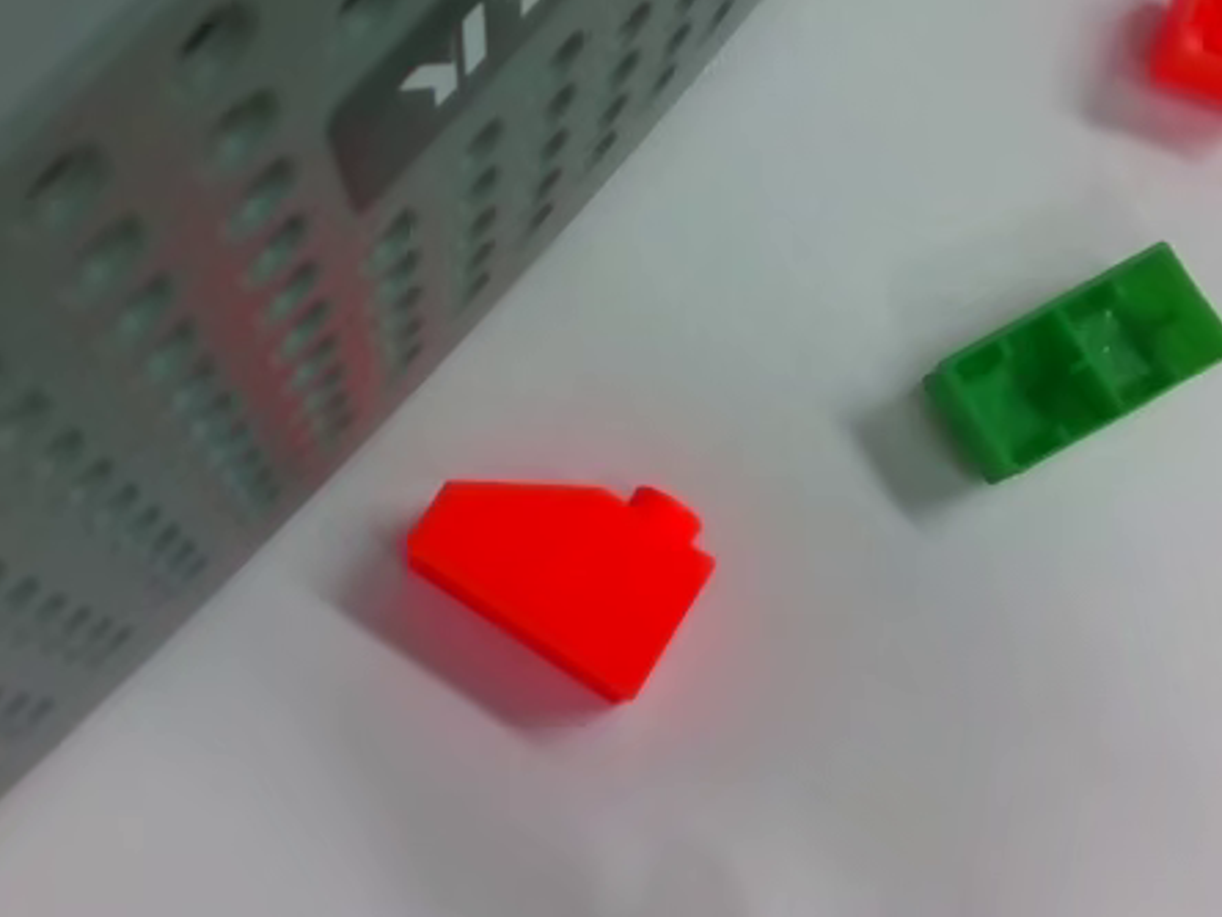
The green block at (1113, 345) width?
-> 15 mm
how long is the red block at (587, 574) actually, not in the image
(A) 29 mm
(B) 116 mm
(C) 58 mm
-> A
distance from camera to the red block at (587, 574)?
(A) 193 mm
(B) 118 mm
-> A
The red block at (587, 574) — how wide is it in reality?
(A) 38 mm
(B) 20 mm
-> B
